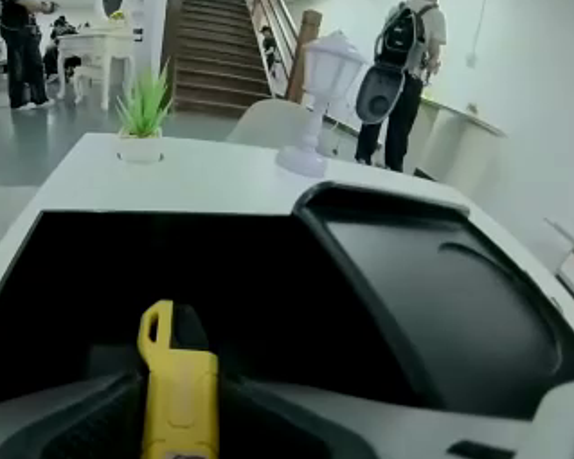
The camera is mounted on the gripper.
Q: Tell me the distance from the viewpoint to the spot at x=290, y=0.
A: about 4.75 metres
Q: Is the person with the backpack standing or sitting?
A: Standing
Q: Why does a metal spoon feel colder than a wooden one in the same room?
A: Metal conducts heat away from your hand faster than wood does.
Q: Is distance camera to the spot at x=108, y=107 smaller than 1 metre? (yes/no)
A: no
Q: Which one is farther, camera-wise: the spot at x=152, y=135 or the point seen at x=177, y=393?
A: the spot at x=152, y=135
Q: When you look at this photo, can you tell me which of the two, the spot at x=0, y=17 or the spot at x=29, y=71, is positioned farther away from the camera that took it?
A: the spot at x=29, y=71
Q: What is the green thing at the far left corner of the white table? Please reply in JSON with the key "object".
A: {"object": "potted plant"}
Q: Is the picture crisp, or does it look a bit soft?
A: A bit soft
